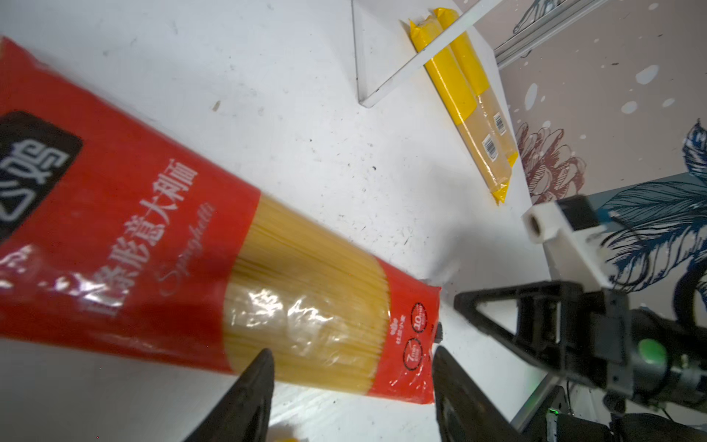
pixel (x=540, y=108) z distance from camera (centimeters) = 65.3
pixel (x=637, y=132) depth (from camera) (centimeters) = 51.4
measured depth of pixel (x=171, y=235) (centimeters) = 10.4
